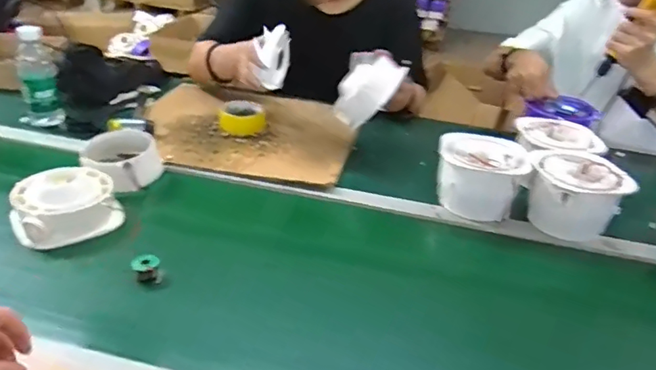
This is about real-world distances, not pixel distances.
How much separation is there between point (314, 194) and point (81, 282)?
0.379m

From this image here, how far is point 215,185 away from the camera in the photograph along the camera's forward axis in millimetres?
919

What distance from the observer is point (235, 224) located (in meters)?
0.935

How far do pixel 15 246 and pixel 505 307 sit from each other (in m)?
0.732

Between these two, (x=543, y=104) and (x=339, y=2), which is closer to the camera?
(x=543, y=104)

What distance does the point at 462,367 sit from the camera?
2.699 feet

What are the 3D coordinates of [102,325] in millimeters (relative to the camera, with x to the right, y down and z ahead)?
(-335, 209, 779)

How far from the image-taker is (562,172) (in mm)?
838

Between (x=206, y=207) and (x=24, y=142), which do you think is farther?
(x=24, y=142)

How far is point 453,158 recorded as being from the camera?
2.705ft

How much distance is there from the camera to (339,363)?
89.6 cm

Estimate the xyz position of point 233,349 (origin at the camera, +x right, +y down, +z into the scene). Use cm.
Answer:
(-16.3, 28.4, 90.7)

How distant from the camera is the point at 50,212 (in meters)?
0.715

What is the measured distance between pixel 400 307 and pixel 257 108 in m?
0.513

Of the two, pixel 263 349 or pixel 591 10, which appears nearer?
pixel 263 349

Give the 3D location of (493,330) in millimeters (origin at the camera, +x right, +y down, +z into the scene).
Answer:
(258, 226, 818)

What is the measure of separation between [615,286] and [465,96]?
1.261 metres

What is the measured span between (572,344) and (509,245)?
0.178 meters

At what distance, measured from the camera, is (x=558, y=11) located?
4.245 ft

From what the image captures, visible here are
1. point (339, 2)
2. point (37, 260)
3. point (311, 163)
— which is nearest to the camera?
point (37, 260)

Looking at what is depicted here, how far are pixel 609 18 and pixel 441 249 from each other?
0.742 metres

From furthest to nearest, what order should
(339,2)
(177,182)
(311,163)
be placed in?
(339,2) > (311,163) > (177,182)

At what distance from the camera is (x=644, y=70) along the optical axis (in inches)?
38.50
